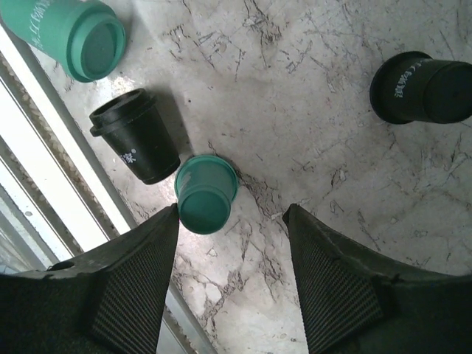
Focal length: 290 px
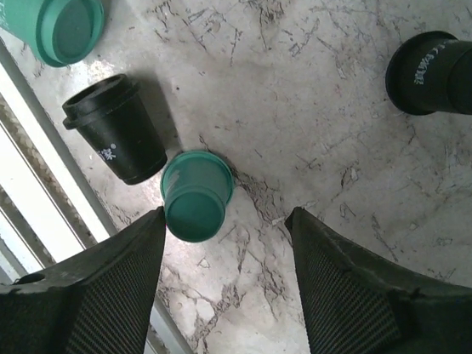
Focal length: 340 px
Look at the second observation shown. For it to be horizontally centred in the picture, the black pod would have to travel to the left.
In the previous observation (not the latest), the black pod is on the right.
